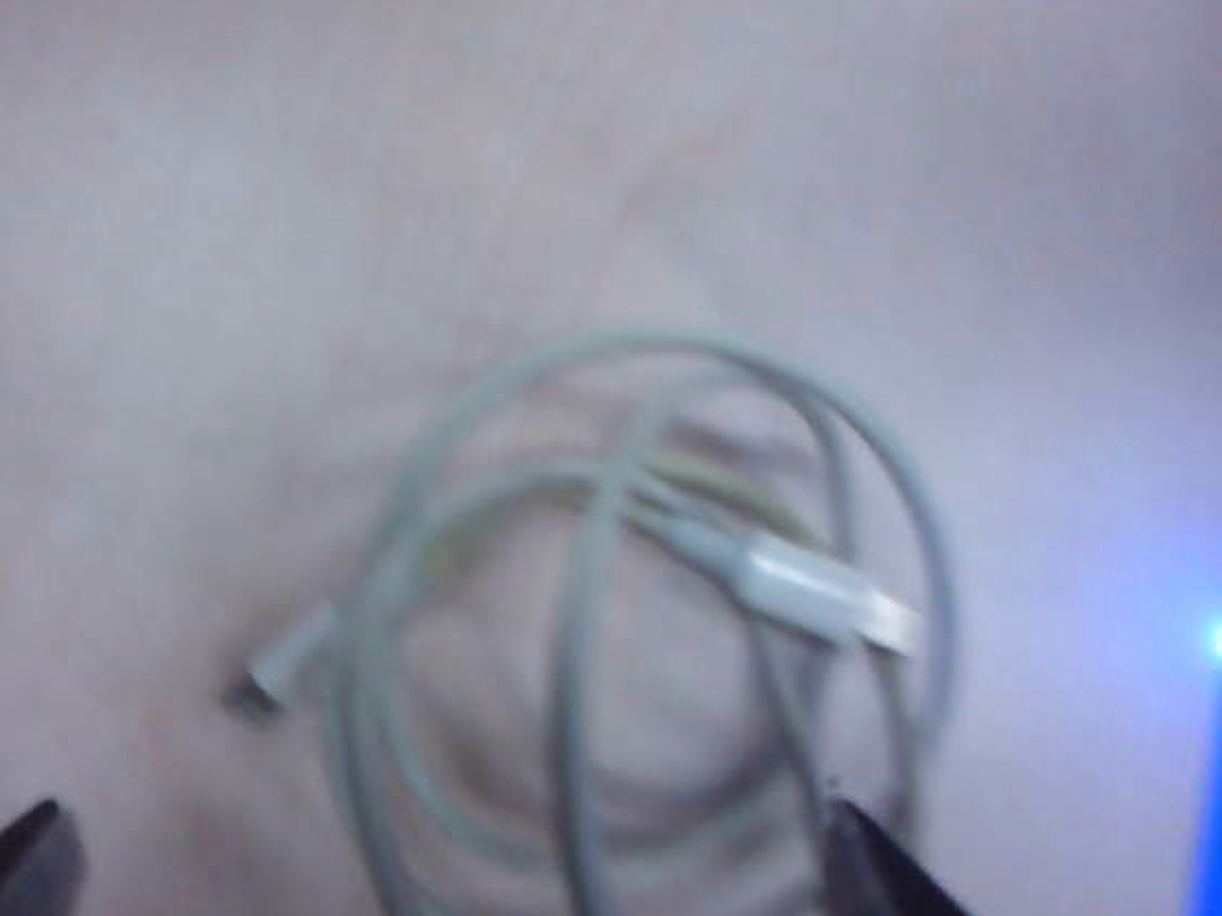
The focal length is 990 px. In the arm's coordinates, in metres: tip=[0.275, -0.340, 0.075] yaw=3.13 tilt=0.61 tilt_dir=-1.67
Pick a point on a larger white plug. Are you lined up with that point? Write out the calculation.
Larger white plug: pixel (818, 593)
Going straight down, the gripper lands at: (454, 731)
Error right in the image ≈ 0.054 m
Error up in the image ≈ 0.021 m
Image right, in the arm's axes = (cos(yaw), sin(yaw)) = (cos(3.13), sin(3.13)) = (-1.000, 0.012)
Image up, in the arm's axes = (-sin(yaw), cos(yaw)) = (-0.012, -1.000)
Move = error right * image right + error up * image up = 0.054 * (-1.000, 0.012) + 0.021 * (-0.012, -1.000) = (-0.054, -0.020) m
Goal = tip + move = (0.275, -0.340) + (-0.054, -0.020) = (0.221, -0.360) m
Distance to move = sqrt((-0.054)^2 + (-0.020)^2) = 0.058 m
Lined up (within 0.02 m)? 0.058 >= 0.02, so no
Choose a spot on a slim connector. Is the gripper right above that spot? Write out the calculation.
Slim connector: pixel (272, 678)
Going straight down, the gripper lands at: (454, 731)
Error right in the image ≈ -0.026 m
Error up in the image ≈ 0.007 m
Image right, in the arm's axes = (cos(yaw), sin(yaw)) = (cos(3.13), sin(3.13)) = (-1.000, 0.012)
Image up, in the arm's axes = (-sin(yaw), cos(yaw)) = (-0.012, -1.000)
Move = error right * image right + error up * image up = -0.026 * (-1.000, 0.012) + 0.007 * (-0.012, -1.000) = (0.026, -0.007) m
Goal = tip + move = (0.275, -0.340) + (0.026, -0.007) = (0.301, -0.347) m
Distance to move = sqrt(0.026^2 + (-0.007)^2) = 0.027 m
Lined up (within 0.02 m)? 0.027 >= 0.02, so no
